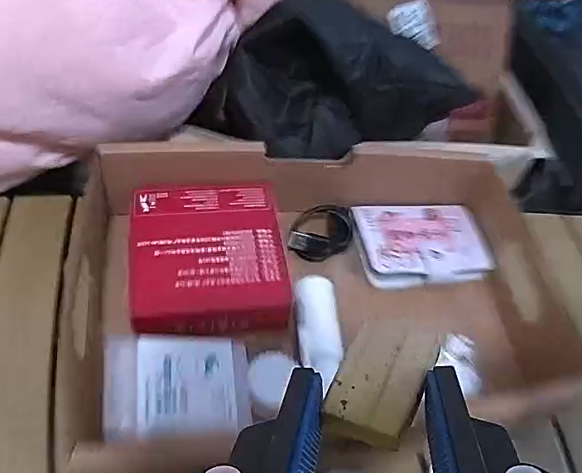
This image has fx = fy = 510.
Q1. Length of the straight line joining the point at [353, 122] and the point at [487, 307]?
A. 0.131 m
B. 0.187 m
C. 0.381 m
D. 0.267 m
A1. B.

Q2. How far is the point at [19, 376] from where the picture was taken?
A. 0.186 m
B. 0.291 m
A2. B.

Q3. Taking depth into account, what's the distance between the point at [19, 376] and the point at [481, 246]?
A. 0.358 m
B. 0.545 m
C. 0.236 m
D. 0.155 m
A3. A.

